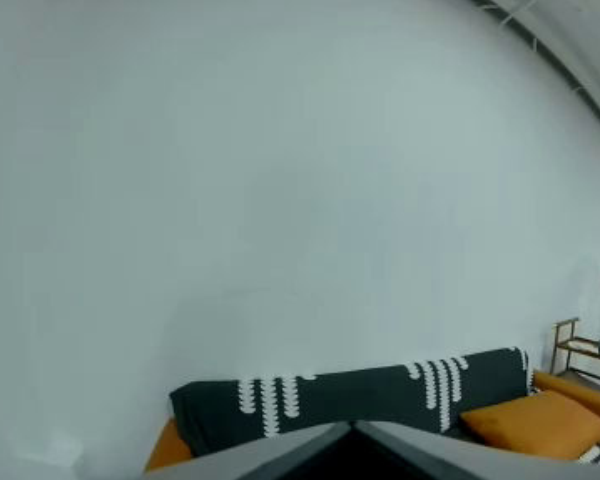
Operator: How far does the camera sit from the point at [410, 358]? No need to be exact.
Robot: 80cm
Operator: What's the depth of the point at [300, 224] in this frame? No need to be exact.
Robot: 78cm
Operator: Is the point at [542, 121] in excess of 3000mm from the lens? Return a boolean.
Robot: False
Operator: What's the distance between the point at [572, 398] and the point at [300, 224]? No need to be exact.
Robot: 136cm
